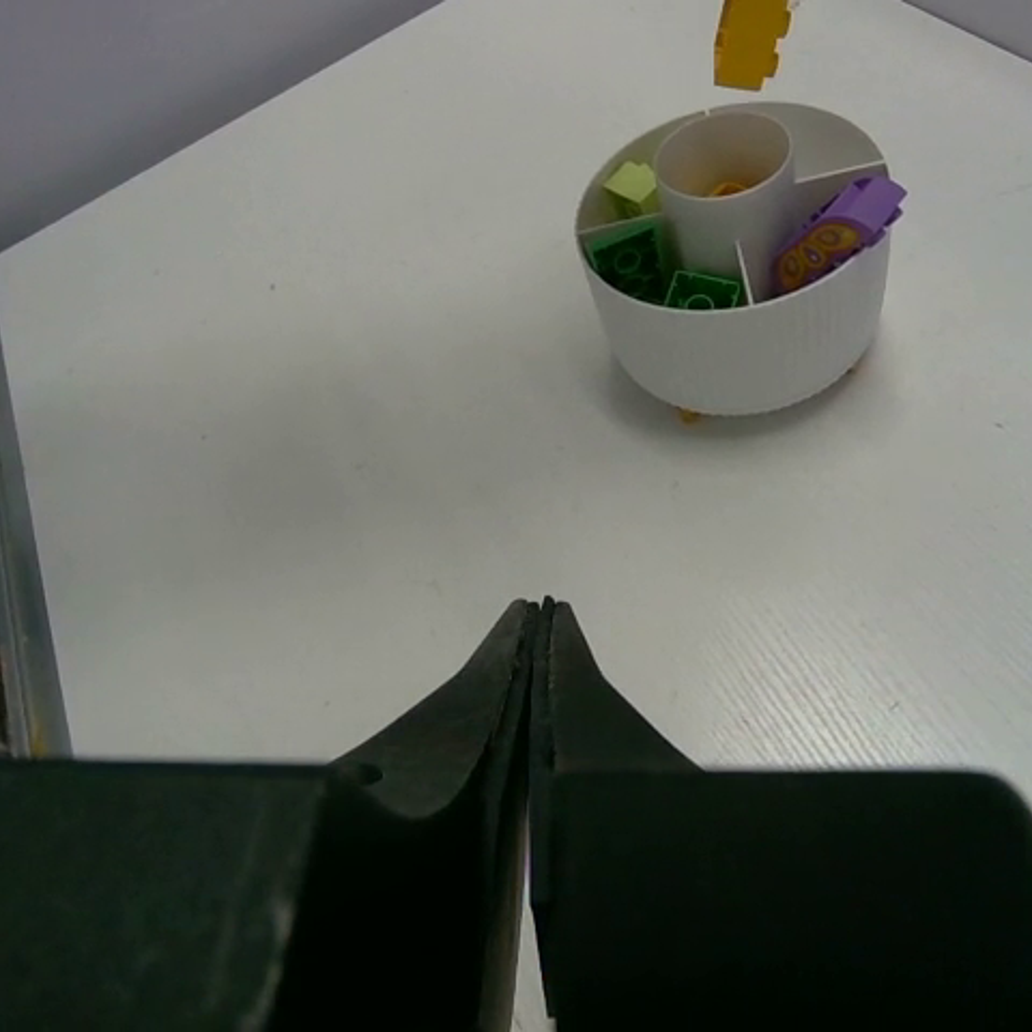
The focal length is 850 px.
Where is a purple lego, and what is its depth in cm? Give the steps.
Location: (850, 224)
Opposite edges: (817, 213), (852, 254)
Size in pixels = √((852 - 817)² + (254 - 213)²) = 54 px
Physical size ≈ 2.3 cm
Depth = focal length · physical size / size in pixels = 850 · 2.3 / 54 = 36.2 cm
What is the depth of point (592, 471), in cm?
45.0
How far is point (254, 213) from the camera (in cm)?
66.1
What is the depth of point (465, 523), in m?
0.454
